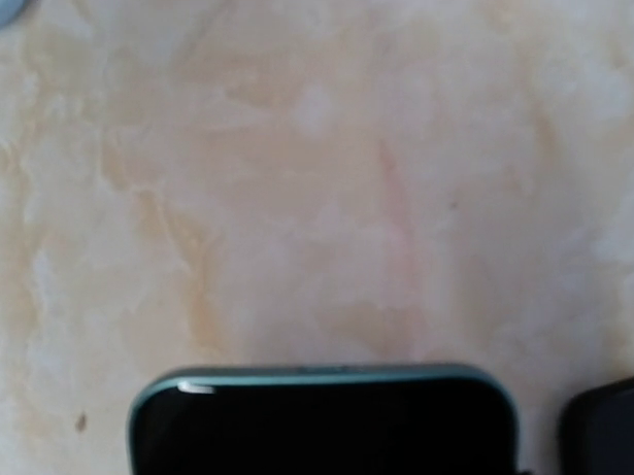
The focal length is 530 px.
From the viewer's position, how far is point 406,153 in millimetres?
164

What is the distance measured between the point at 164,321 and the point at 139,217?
3.0 centimetres

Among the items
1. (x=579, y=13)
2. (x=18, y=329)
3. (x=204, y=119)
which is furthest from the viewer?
(x=579, y=13)

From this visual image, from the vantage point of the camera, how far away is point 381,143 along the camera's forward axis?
163mm

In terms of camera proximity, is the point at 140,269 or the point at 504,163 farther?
the point at 504,163

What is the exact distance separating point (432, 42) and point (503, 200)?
2.34 inches

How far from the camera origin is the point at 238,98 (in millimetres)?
155

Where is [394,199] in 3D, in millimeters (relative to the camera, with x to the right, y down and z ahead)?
(24, -12, 161)

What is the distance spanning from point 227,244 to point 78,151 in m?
0.051

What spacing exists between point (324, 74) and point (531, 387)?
0.121m

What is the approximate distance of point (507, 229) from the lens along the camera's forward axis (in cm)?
16.8

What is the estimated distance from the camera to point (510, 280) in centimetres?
16.5

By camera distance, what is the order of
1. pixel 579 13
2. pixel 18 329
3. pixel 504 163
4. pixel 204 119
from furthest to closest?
pixel 579 13 → pixel 504 163 → pixel 204 119 → pixel 18 329

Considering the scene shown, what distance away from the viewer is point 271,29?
161mm

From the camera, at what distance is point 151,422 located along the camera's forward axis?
85 millimetres

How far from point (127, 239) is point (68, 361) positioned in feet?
0.121

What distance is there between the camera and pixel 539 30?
0.612ft

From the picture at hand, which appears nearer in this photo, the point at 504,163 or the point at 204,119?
the point at 204,119

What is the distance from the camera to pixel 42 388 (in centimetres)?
12.9

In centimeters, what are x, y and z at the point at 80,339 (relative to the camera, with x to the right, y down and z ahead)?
(-6.4, 2.8, 13.4)

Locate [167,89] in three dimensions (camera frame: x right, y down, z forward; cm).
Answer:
(-4.5, -4.4, 15.1)

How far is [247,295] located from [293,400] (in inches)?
2.48
